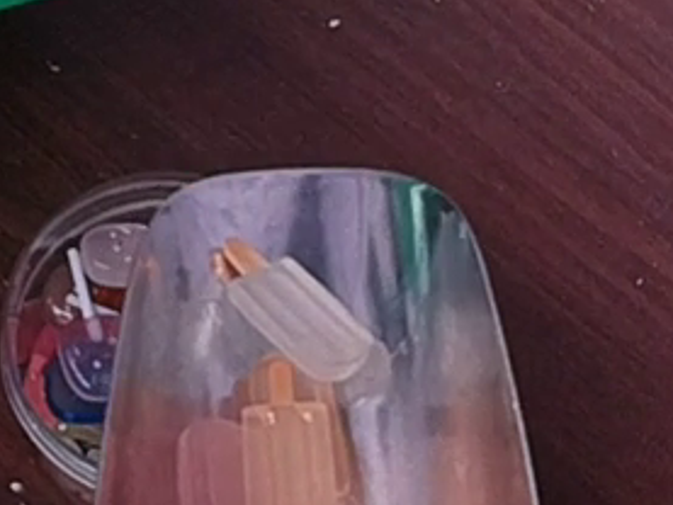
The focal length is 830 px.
[request] Which lies at a shorter distance from the camera: the surface at (127, 469) or the surface at (594, 52)?
[reply] The surface at (127, 469)
[request] Next, the distance between the surface at (151, 285) and the surface at (142, 166). (in centimeters)
[reply] 16.2 cm
[request] Give me the range from the camera to the surface at (346, 66). (in centimeters)
[reply] 32.2 cm
[request] Tell me how far into the scene the surface at (151, 285) sits, measured from the camera. (in centimeters)
[reply] 12.5 cm
[request] In this image, is the surface at (142, 166) over 70 cm away from the camera?
[reply] No
[request] In terms of distance to the camera, which is greater: the surface at (44, 392) or the surface at (530, 32)?
[reply] The surface at (530, 32)
[request] Tell me how far it is between the surface at (530, 32) and the surface at (346, 66). (in centimeters)
[reply] 9.6 cm
[request] Straight-line distance, the surface at (44, 392) to the surface at (594, 52)? (in centimeters)
[reply] 29.0 cm
